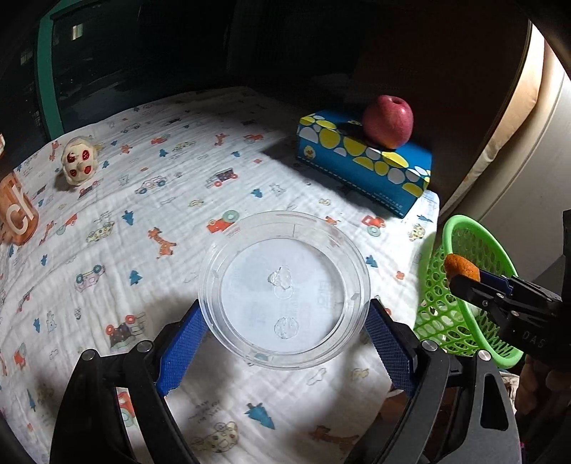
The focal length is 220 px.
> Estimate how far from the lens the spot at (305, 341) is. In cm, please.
Maybe 11.2 cm.
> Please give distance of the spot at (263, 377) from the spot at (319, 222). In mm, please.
Roughly 144 mm in a straight line.
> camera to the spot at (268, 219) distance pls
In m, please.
Close to 0.139 m.
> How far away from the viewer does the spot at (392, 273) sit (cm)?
Close to 25.6 cm.
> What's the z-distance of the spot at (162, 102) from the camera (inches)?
It's about 18.2 in away.
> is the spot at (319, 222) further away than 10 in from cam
no
